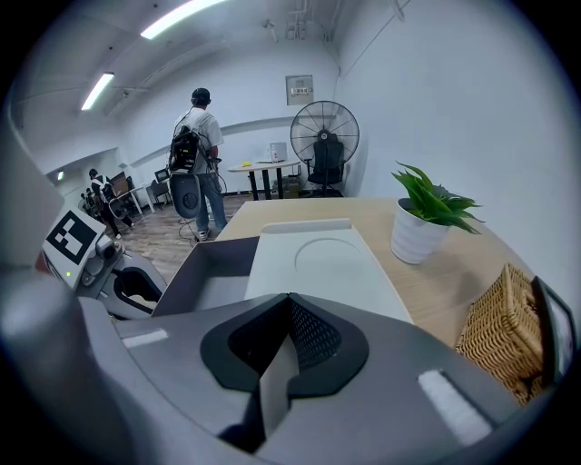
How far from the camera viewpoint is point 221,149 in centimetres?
235.4

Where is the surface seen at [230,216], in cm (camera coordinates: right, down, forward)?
(-98.2, -18.7, 209.3)

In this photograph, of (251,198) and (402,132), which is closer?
(402,132)

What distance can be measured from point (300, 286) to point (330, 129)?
187.8cm

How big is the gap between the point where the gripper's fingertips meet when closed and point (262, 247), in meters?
0.079

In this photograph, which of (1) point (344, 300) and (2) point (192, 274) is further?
(2) point (192, 274)

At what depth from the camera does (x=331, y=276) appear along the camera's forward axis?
12.8 centimetres

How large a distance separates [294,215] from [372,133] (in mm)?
1466

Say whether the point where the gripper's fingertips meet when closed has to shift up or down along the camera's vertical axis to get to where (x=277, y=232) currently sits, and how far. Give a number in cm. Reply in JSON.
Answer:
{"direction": "up", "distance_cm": 4.6}

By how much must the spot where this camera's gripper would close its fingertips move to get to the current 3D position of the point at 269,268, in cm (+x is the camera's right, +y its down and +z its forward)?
(-1.7, -0.9, 3.8)

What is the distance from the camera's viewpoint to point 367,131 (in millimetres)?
1233

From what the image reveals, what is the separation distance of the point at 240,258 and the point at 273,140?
2.655 m

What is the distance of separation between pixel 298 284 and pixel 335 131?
1.867 m

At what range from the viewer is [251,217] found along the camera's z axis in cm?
40.2

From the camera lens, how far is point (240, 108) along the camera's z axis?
6.358ft

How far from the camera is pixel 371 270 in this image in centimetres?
12.6

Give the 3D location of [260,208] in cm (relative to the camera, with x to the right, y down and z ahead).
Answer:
(-10.1, -6.7, 45.1)

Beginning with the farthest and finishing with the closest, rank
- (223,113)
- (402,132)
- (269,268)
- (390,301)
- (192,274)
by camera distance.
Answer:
(223,113), (402,132), (192,274), (269,268), (390,301)

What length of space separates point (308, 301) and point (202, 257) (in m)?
0.208

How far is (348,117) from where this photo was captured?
4.002 feet

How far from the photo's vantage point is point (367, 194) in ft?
4.732

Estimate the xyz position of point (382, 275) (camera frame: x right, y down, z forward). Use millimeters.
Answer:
(91, 47, 117)

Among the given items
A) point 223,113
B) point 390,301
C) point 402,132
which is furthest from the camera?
point 223,113

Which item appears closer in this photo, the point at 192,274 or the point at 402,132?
the point at 192,274

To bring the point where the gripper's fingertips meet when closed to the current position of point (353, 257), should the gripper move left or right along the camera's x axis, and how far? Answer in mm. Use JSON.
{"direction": "right", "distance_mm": 77}

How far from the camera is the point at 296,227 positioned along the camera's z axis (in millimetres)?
195

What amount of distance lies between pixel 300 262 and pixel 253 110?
289.8 centimetres
